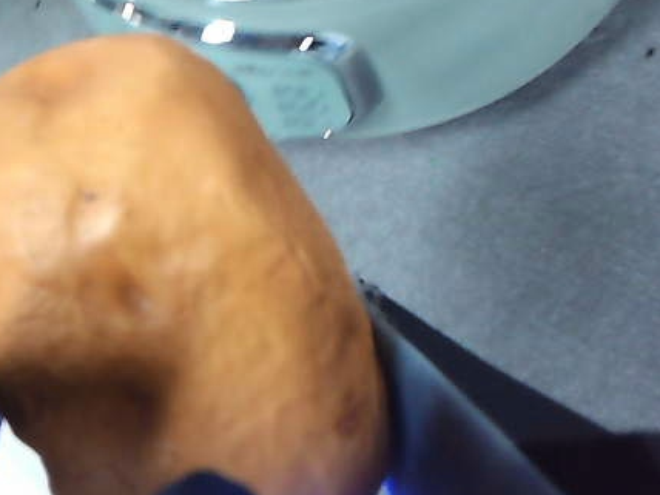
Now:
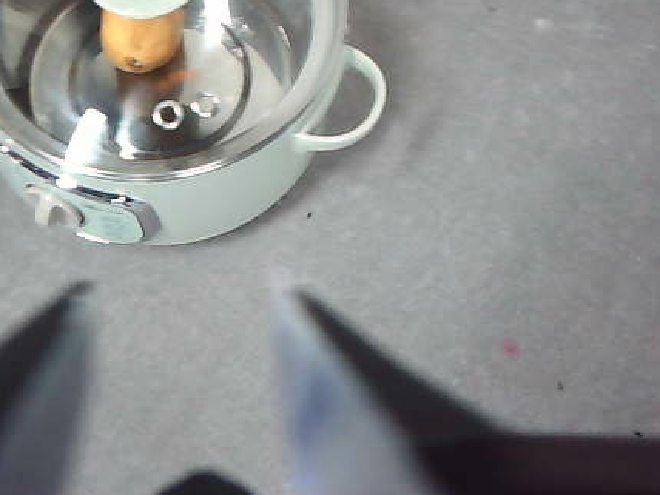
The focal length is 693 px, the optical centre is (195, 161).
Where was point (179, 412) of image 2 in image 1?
hidden
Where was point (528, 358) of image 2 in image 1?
out of view
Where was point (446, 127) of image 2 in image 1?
out of view
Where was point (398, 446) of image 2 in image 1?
on the gripper
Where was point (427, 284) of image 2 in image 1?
out of view
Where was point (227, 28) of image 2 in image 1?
out of view
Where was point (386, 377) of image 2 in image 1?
on the gripper
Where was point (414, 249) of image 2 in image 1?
out of view
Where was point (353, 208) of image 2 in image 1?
out of view
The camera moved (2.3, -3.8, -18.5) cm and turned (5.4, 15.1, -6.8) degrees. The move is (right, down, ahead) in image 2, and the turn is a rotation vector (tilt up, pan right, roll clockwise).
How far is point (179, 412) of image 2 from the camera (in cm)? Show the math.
In image 1: hidden, so can't triangulate
Depth ≈ 45.9 cm
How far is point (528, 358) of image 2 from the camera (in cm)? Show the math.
In image 1: out of view, so can't triangulate
Depth ≈ 46.6 cm
